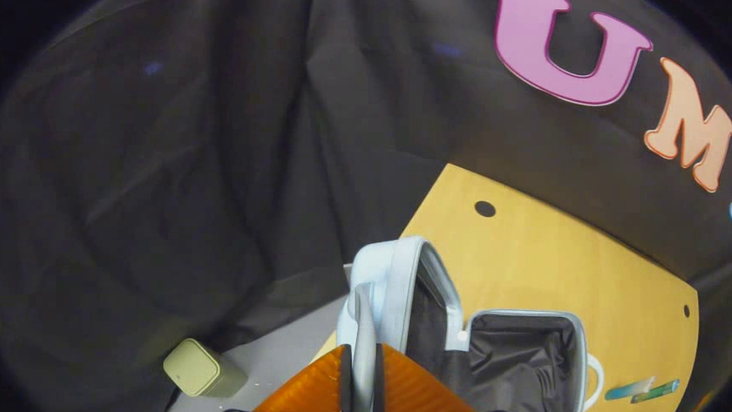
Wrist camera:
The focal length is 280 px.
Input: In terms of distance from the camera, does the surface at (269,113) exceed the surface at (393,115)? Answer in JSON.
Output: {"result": false}
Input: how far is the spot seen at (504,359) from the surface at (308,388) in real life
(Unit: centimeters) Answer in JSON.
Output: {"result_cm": 32.2}
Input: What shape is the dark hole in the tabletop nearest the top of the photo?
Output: Round, looking oval from this angle
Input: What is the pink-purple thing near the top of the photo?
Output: A letter U
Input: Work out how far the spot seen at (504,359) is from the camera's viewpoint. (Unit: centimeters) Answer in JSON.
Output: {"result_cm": 27.3}
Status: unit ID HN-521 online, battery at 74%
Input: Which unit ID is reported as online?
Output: The unit ID reported as online is HN-521.
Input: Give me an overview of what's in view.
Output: An open light blue case with a dark lining sits on a yellow wooden tabletop, with the orange gripper fingers reaching toward it. A few pen-like items lie on the table to the right, and a small pale green object is off to the left. Dark fabric fills the background, with colourful cut-out letters on it at the upper right.
